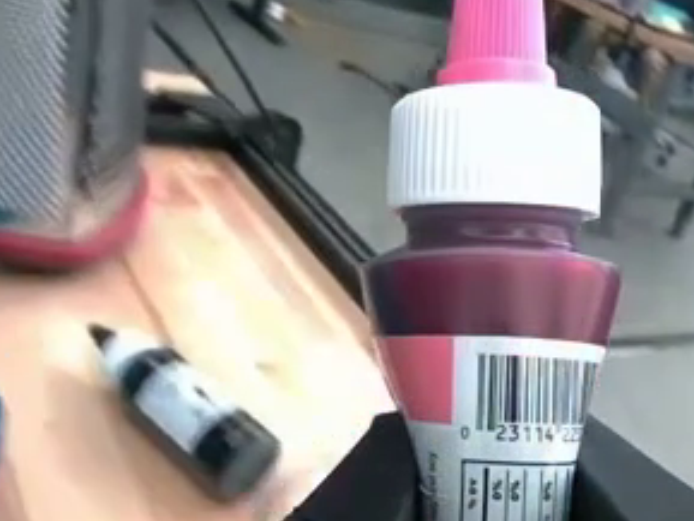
Give me the range from the camera to the point at [248, 142]. Report lengths in m. Round it. Just the number.
0.68

Work out how far the point at [87, 380] is from the camera's viewpoint. Report lengths in m. Round it. Just the number.
0.39

Next: depth of the point at [78, 123] minus depth of the point at [162, 471]. Report lengths in m. Round it. Just the number.
0.08

Report the depth difference of the point at [378, 6] with respect to the point at [330, 97]. Report lengths in m. Round it. Just the number.
1.67

how far away is the point at [411, 457] from the camera in this shot
Report lengths in m. Round it. Just the number.
0.09

What's the as-the-crow-flies distance from the point at [411, 457] to the point at [248, 142] (m)? Round it. Just the number.
0.61

